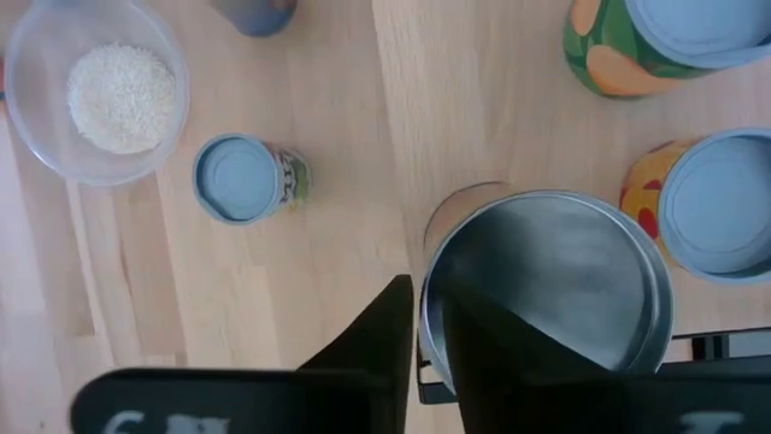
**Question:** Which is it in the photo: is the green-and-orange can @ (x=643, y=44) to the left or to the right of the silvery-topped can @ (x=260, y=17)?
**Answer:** right

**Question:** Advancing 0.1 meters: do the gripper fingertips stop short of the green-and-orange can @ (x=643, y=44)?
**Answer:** nope

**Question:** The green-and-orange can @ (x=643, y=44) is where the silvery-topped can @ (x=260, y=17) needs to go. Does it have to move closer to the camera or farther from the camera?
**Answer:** closer

